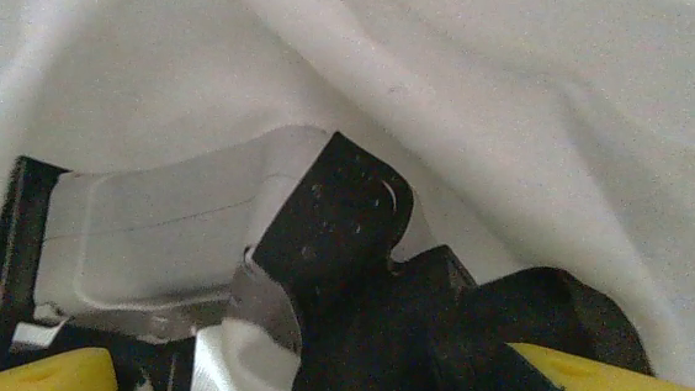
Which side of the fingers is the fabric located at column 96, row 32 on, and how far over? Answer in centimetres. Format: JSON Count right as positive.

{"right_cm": -4.8}

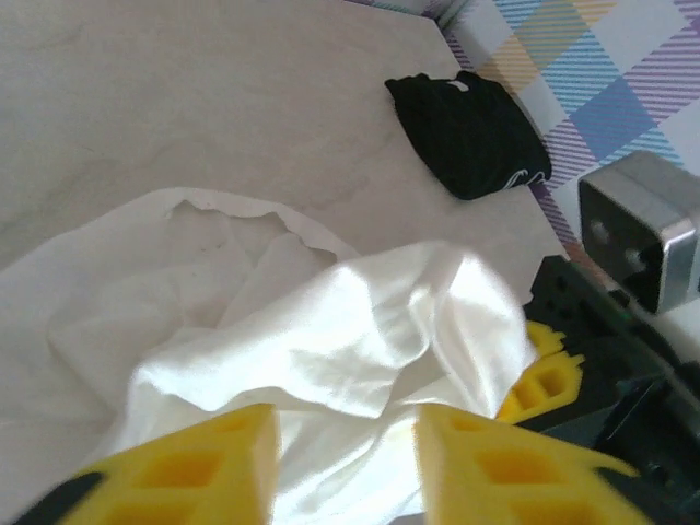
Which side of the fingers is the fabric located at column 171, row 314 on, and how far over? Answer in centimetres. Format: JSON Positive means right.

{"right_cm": -11.3}

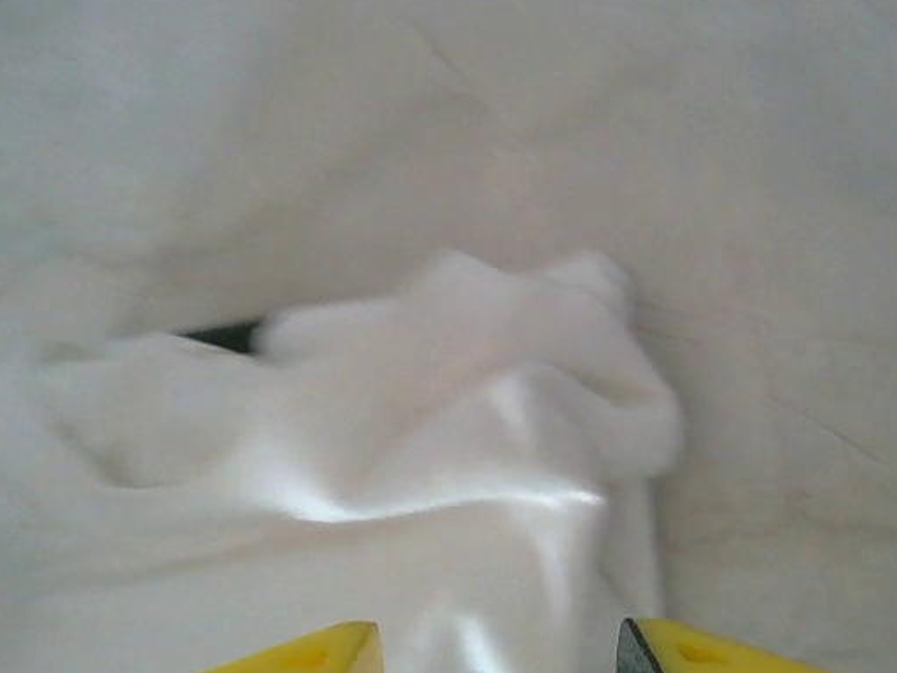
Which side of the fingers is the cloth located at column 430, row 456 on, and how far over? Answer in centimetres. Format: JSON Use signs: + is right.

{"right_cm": -1.6}

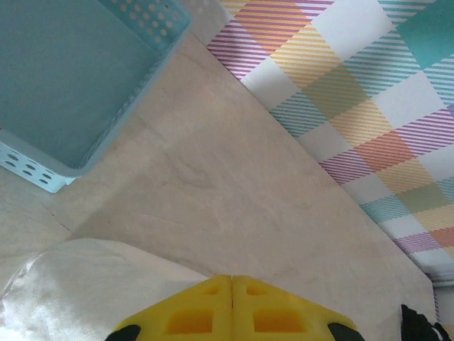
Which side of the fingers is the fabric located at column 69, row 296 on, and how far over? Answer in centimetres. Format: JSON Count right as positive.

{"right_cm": -13.2}

